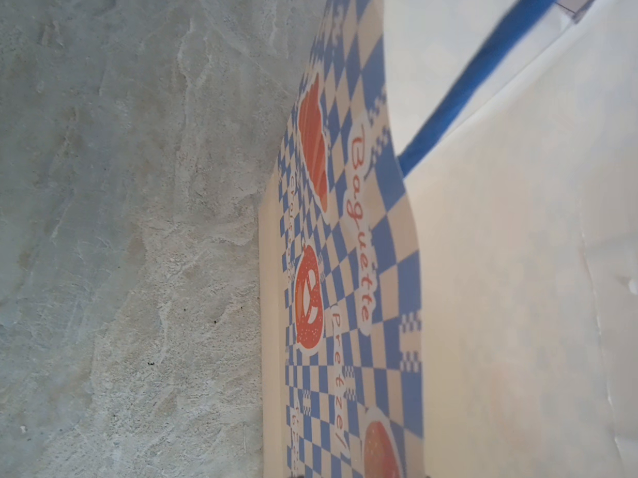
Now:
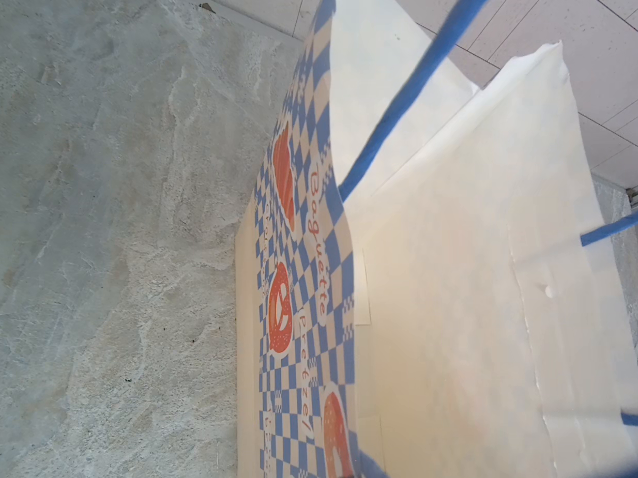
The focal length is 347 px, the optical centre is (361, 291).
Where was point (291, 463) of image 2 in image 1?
[322, 476]
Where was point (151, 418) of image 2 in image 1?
[175, 402]
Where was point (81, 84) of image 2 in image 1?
[84, 44]
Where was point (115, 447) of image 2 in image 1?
[142, 431]
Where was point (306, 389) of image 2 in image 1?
[340, 399]
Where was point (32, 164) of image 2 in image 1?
[39, 136]
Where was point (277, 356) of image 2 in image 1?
[305, 352]
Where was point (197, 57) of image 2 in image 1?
[206, 6]
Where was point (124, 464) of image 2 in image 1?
[152, 448]
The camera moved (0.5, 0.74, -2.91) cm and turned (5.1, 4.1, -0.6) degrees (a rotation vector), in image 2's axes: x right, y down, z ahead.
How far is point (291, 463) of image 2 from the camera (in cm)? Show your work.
Match in image 1: (322, 476)
Lens distortion: small, but non-square pixels can throw off triangulation
Depth: about 16.9 cm
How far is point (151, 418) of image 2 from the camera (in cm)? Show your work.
Match in image 1: (175, 402)
Lens distortion: small, but non-square pixels can throw off triangulation
Depth: about 29.6 cm
